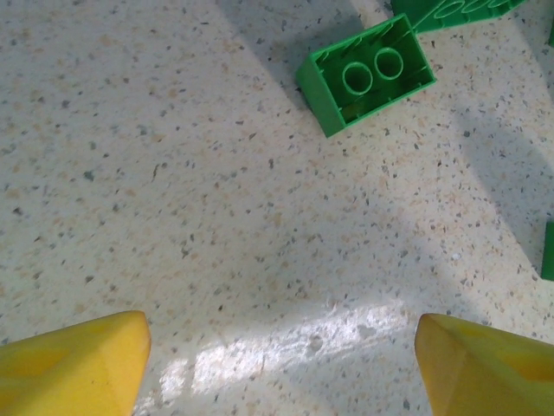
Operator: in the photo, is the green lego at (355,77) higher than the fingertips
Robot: yes
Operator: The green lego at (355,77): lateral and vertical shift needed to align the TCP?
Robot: right 1.2 inches, up 2.3 inches
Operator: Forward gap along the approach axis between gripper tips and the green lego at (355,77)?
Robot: 3.2 inches
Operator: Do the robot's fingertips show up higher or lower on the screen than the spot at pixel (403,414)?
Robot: higher
